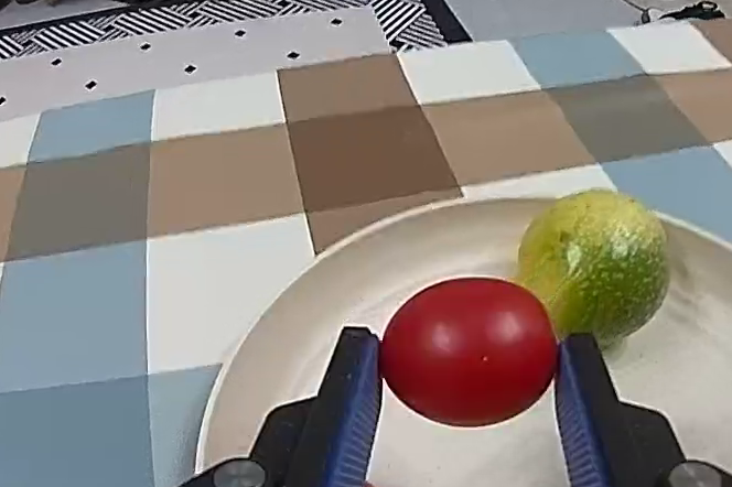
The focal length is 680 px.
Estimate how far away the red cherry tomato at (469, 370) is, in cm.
12.5
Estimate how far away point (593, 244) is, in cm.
26.5
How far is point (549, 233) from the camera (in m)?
0.275
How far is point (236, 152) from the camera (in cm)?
39.7
